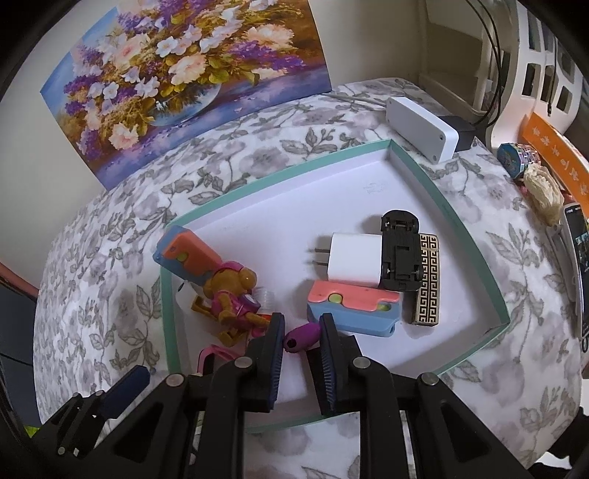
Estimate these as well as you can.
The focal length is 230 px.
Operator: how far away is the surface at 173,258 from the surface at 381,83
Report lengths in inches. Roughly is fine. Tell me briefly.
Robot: As the crow flies, the surface at 381,83 to the surface at 173,258 is 19in.
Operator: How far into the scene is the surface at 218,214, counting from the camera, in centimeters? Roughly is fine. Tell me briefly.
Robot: From where the picture was taken, the surface at 218,214 is about 25cm away.
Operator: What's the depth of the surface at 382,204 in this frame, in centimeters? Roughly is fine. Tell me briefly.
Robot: In camera coordinates, the surface at 382,204 has a depth of 22cm.
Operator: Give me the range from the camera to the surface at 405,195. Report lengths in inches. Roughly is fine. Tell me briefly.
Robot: The z-distance from the camera to the surface at 405,195 is 9in.
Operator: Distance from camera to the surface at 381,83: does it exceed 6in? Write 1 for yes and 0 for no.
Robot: 1
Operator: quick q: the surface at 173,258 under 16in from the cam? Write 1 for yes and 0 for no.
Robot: 1
